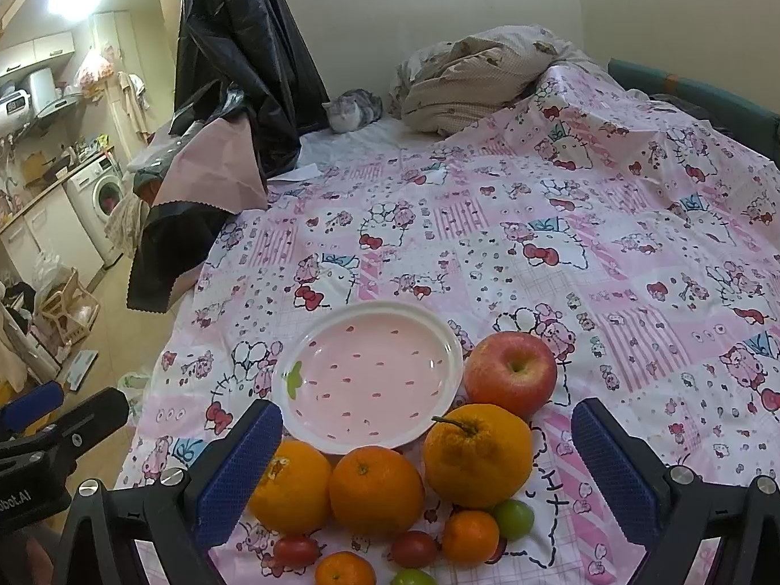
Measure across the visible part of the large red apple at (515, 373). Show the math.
Physical size: about 7.9 cm
Edges: (468, 357), (554, 386)
Size in pixels = sqrt((554 - 468)^2 + (386 - 357)^2) = 91 px
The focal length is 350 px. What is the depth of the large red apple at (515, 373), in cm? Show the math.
Distance from the camera = focal length * physical size / size in pixels = 350 * 7.9 / 91 = 30.4 cm
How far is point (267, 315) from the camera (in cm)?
45.2
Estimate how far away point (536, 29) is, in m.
0.786
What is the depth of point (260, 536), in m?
0.231
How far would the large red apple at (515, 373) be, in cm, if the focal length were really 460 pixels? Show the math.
Distance from the camera = focal length * physical size / size in pixels = 460 * 7.9 / 91 = 39.9 cm
